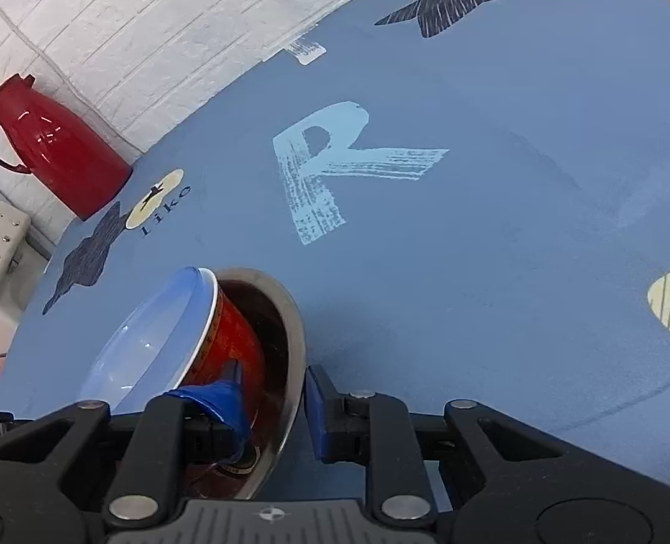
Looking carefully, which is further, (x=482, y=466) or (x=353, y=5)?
(x=353, y=5)

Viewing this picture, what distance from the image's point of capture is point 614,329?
0.16 metres

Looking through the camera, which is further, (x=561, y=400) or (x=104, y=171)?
(x=104, y=171)

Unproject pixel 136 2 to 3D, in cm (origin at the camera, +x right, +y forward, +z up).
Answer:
(-32.9, 65.0, 46.8)

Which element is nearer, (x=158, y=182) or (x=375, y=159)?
(x=375, y=159)

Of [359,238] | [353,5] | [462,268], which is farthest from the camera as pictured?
[353,5]

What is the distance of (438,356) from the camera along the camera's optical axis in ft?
0.67

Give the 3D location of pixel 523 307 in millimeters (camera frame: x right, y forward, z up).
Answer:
(84, 195, -16)

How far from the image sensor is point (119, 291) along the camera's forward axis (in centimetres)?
45.0

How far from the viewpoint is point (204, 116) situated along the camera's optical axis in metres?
0.72

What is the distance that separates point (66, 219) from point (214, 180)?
1.899 feet

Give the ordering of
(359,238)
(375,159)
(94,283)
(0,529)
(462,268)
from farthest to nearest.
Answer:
(94,283) → (375,159) → (359,238) → (462,268) → (0,529)

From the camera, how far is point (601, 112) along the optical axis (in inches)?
9.17

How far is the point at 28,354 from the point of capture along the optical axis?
50.0 centimetres

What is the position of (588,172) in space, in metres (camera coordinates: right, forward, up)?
(0.136, 0.216, 0.050)

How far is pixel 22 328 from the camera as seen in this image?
0.59 metres

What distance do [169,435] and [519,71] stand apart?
33.6cm

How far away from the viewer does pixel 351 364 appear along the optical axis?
22.8cm

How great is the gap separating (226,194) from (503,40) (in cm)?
30.0

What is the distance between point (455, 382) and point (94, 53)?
2.676 feet

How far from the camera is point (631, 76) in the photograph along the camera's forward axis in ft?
0.77

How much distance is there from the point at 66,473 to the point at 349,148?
0.34 meters

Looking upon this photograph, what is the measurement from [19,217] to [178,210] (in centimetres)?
55.5
